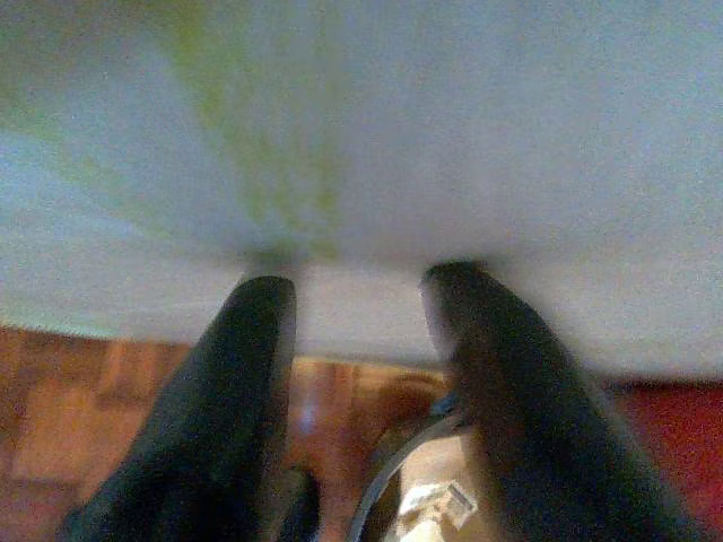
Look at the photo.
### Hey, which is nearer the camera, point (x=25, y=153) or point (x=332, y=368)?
point (x=25, y=153)

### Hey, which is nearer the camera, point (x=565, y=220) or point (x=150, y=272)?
point (x=565, y=220)

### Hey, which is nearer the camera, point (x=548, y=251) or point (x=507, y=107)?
point (x=507, y=107)

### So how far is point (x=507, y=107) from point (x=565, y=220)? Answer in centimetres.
approximately 2.7 centimeters

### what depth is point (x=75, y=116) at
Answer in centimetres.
approximately 5.5 centimeters

